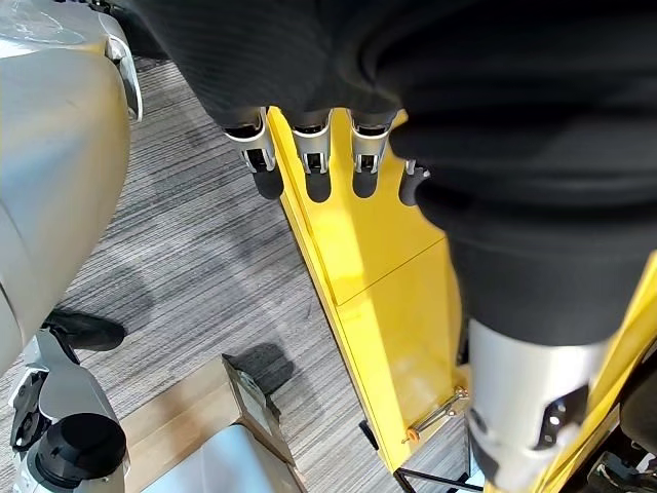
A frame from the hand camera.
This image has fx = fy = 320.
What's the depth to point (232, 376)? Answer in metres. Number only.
0.763
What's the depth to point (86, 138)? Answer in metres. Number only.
0.197
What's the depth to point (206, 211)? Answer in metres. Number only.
0.692
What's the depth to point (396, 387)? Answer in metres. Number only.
0.834
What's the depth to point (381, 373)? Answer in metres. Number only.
0.781
